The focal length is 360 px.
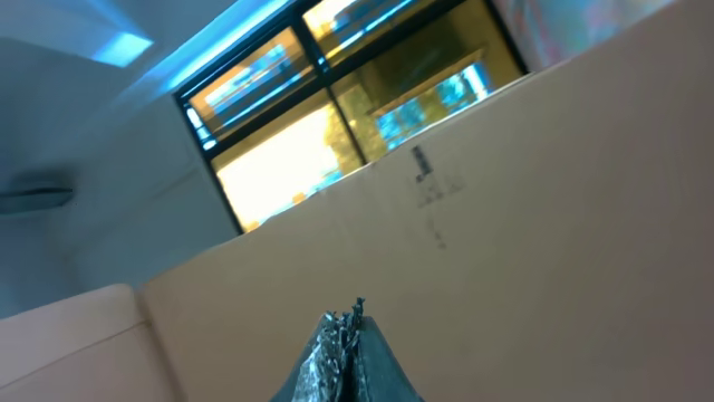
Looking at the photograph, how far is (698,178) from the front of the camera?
0.64 m

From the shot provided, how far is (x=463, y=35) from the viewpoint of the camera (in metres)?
2.45

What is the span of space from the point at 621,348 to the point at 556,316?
0.13 m

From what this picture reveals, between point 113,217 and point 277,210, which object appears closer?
point 277,210

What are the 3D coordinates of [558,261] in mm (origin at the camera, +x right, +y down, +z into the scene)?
(412, 125, 725)

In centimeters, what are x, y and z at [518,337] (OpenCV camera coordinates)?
(34.8, 29.3, 76.2)

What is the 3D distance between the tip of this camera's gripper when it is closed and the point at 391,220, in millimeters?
741

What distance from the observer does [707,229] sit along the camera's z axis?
64.3cm

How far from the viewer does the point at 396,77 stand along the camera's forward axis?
101.94 inches

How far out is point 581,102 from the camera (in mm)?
687

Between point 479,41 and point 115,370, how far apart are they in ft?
8.50

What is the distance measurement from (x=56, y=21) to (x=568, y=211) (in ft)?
8.98

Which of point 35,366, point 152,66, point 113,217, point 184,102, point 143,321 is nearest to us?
point 35,366

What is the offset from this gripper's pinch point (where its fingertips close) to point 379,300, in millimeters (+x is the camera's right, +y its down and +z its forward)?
(62, 204, 760)

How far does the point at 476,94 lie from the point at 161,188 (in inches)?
103.01

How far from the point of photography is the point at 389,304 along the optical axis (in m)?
0.85

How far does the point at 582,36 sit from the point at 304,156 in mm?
1863

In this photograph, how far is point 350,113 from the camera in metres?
2.68

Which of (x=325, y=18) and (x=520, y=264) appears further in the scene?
(x=325, y=18)

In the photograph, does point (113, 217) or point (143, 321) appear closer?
point (143, 321)

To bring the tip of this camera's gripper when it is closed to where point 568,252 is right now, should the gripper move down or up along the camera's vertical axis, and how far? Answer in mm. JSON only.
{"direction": "down", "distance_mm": 72}

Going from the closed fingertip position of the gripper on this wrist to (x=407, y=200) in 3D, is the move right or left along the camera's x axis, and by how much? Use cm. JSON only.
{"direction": "right", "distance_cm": 12.1}

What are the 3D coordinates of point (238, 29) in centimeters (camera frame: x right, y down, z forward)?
(-84.1, -123.6, 262.0)

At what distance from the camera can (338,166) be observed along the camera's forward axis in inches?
105.36

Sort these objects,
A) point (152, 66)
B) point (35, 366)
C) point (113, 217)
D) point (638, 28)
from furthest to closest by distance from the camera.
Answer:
point (113, 217) > point (152, 66) > point (35, 366) > point (638, 28)

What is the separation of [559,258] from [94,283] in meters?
3.92

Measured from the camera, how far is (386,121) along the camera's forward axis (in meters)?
2.63
